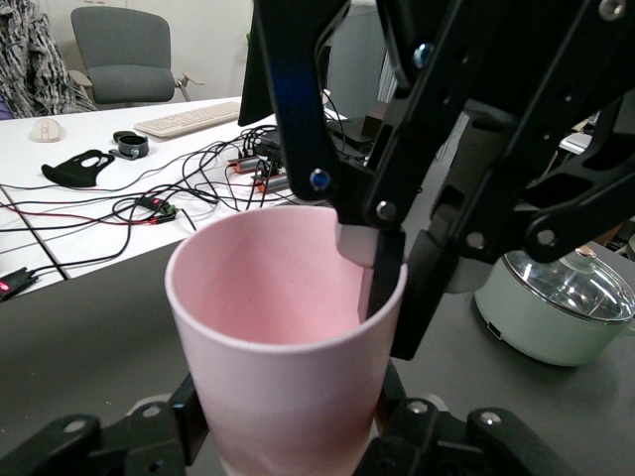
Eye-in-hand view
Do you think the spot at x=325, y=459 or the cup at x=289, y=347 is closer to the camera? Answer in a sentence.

The nearer one is the cup at x=289, y=347.

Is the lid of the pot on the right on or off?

The glass lid is on the pot.

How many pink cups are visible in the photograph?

One pink cup

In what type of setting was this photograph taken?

An indoor office or workshop

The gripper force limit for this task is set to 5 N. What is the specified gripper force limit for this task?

5 N

